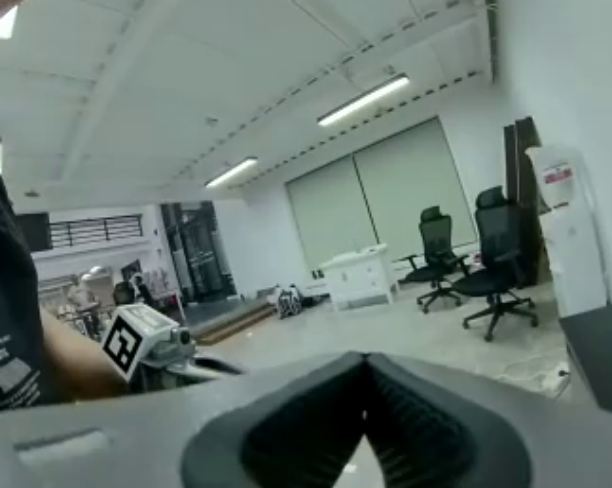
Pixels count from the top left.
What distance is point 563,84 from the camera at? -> In camera coordinates, point 563,84 has a depth of 1.05 m.
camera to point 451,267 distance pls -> The depth of point 451,267 is 2.73 m.
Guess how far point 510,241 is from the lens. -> The depth of point 510,241 is 1.89 m.
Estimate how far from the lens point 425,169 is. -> By my estimate, point 425,169 is 3.92 m from the camera.
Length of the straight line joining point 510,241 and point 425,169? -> Going straight from point 510,241 to point 425,169 covers 2.32 m.
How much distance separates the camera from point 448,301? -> Point 448,301 has a depth from the camera of 2.96 m.
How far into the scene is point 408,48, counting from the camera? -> Seen from the camera, point 408,48 lies at a depth of 2.18 m.
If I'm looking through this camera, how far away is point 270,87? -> The camera sees point 270,87 at a depth of 2.78 m.
